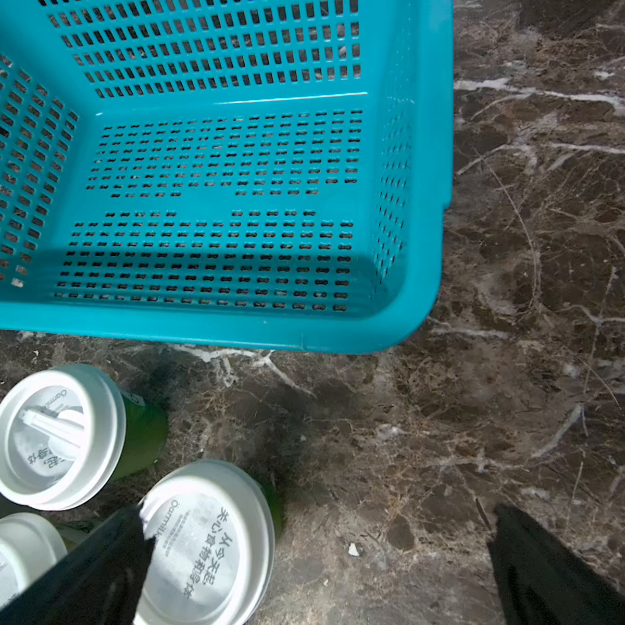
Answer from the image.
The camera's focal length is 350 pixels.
Looking at the gripper, you'd find the yogurt cup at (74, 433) off to the left in this shot.
Looking at the image, the yogurt cup is positioned relative to the basket at (154, 170) in this vertical direction: down.
Distance to the camera of the yogurt cup, compared with the basket at (154, 170): closer.
The correct sideways move for the gripper to line up with the basket at (154, 170) is to the left.
